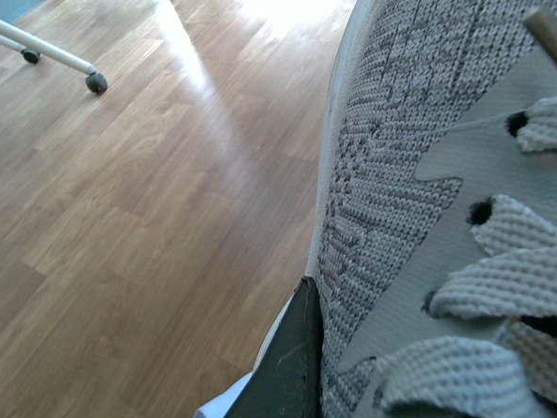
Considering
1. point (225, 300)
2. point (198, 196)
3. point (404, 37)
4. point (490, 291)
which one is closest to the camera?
point (490, 291)

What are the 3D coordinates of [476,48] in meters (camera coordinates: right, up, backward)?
(0.035, 0.028, -0.064)

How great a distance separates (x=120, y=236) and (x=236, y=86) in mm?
464

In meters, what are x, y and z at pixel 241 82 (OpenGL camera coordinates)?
(-0.095, 0.324, -0.954)

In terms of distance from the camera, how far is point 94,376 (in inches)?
23.65

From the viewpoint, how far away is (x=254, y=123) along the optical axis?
84.1 cm

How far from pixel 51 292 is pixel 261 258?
425mm

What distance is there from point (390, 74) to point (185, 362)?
1.906 ft

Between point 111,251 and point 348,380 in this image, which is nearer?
point 348,380

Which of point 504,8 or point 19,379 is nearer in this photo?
point 504,8

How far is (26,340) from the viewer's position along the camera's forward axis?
678 mm

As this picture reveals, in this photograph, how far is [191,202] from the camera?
0.75 m

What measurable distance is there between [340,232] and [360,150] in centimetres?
1.8

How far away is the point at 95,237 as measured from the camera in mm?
776

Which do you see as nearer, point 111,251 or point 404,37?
point 404,37

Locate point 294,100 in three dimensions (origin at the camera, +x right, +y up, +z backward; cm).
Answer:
(3.6, 24.6, -84.8)

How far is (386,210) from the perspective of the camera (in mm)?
67

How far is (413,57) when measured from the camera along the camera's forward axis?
7.4cm

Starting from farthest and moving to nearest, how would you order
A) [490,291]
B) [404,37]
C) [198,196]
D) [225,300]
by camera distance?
[198,196]
[225,300]
[404,37]
[490,291]

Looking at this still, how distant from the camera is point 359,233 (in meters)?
0.07

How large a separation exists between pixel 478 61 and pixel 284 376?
0.06 meters

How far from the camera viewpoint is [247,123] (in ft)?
2.78

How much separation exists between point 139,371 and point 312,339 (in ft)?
1.97
